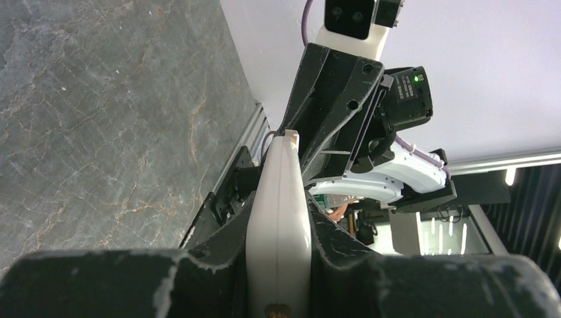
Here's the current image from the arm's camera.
Tell me how far it is between the surface at (13, 142) and the surface at (530, 212). (Unit: m) 4.396 metres
Estimate depth: the surface at (499, 275). (Unit: m) 0.033 metres
Let me know the depth of the surface at (179, 224). (Unit: m) 0.383 metres
What's the z-distance of the surface at (13, 142) from the camera (m)? 0.213 metres
